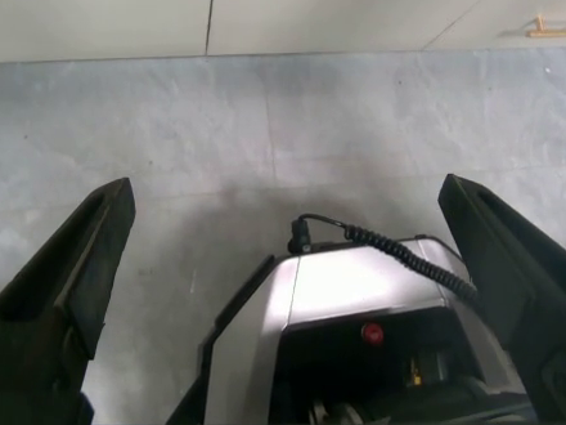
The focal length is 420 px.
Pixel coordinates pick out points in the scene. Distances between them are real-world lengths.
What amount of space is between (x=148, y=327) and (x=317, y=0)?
1.952ft

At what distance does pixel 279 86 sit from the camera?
83.3cm

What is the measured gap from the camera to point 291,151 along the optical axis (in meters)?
0.831

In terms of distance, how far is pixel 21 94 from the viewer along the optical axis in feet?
2.340

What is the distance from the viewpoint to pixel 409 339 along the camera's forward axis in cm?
59.4

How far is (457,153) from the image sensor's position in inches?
36.35

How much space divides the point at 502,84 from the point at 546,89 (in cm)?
11.7

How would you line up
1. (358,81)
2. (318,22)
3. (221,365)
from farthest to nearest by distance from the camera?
(358,81) > (318,22) > (221,365)

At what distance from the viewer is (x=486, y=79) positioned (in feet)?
3.126

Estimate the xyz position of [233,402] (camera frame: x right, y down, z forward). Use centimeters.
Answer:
(-6.3, 24.0, 52.8)

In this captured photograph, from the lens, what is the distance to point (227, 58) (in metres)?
0.811

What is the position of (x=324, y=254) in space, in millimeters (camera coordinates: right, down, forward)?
(55, 57, 575)

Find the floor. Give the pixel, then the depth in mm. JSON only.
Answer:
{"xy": [234, 128], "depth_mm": 806}

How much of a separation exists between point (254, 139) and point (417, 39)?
0.344 metres

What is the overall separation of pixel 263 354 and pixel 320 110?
509 millimetres

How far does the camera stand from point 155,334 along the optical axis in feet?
2.414

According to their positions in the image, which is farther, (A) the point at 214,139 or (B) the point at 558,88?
(B) the point at 558,88

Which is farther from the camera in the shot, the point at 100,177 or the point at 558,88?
the point at 558,88
